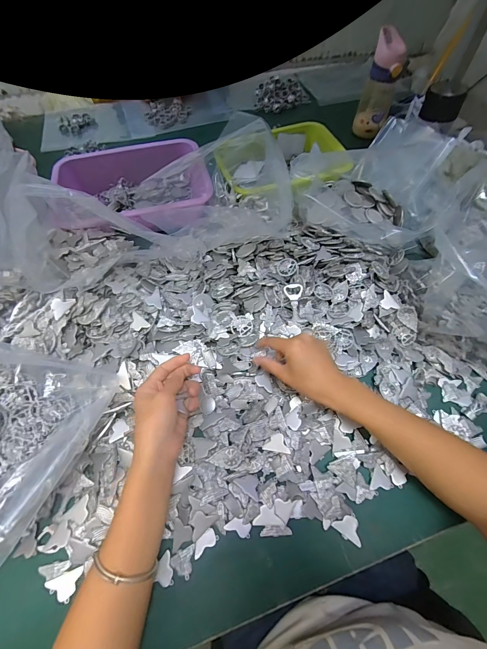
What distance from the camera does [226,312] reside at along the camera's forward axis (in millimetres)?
465

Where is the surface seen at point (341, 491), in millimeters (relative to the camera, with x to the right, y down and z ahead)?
(120, 206, 354)

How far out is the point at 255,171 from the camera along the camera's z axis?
62.1 cm

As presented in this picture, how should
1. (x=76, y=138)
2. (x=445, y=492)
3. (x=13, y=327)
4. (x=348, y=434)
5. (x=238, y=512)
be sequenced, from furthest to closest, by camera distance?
(x=76, y=138)
(x=13, y=327)
(x=348, y=434)
(x=238, y=512)
(x=445, y=492)

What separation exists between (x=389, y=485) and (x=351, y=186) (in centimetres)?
51.0

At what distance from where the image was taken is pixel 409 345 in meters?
0.451

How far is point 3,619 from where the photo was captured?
0.316 m

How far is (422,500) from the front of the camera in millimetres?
349

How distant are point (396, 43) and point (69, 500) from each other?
1.032m

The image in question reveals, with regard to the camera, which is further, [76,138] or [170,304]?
[76,138]

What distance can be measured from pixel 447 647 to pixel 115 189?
793 millimetres

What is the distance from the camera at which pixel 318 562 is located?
326 mm

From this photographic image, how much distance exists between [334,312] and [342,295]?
30mm

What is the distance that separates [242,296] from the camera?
0.463 meters

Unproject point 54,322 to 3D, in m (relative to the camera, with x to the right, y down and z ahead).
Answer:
(-0.278, -0.003, 0.425)

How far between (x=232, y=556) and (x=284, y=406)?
0.180 m

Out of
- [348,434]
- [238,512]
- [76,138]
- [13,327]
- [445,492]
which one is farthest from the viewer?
[76,138]

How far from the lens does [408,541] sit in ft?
1.094

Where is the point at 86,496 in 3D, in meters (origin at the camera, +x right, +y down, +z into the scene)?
(-0.192, 0.211, 0.354)

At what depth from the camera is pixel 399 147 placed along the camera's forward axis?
585mm

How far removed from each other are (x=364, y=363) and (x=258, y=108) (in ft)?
2.625

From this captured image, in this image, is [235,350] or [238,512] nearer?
[238,512]

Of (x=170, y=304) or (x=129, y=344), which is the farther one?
(x=170, y=304)
